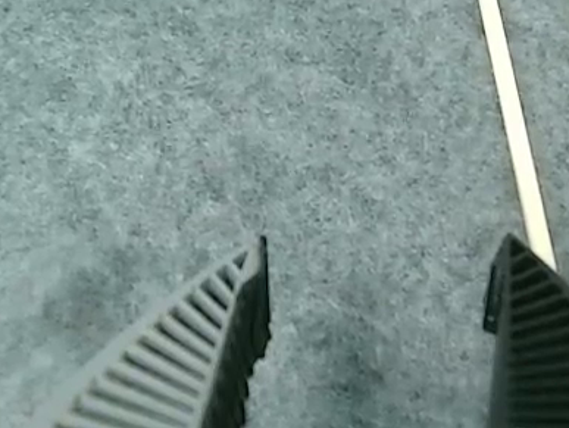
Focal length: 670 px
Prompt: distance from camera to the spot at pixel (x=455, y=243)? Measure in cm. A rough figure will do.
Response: 17cm.

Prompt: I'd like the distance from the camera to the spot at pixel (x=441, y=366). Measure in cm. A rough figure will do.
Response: 16cm.

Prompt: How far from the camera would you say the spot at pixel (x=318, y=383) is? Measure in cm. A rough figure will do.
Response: 15cm.

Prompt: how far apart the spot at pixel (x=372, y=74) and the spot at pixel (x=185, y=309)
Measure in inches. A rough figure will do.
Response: 4in.

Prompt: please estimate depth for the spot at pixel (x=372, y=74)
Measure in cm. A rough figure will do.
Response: 18cm.

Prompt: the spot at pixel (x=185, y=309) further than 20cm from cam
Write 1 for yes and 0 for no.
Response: 0

